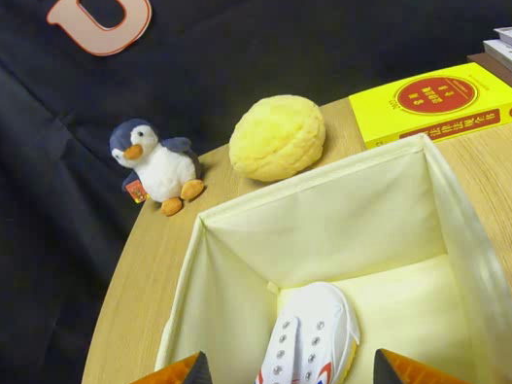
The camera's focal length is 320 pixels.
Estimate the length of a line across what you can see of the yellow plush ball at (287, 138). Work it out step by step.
Real span ~ 14.2 cm
Edge pixels: (230, 138), (324, 138)
Span in pixels = 324 - 230 = 94 px
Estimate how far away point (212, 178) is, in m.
0.657
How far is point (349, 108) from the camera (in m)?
0.577
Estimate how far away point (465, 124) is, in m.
0.380
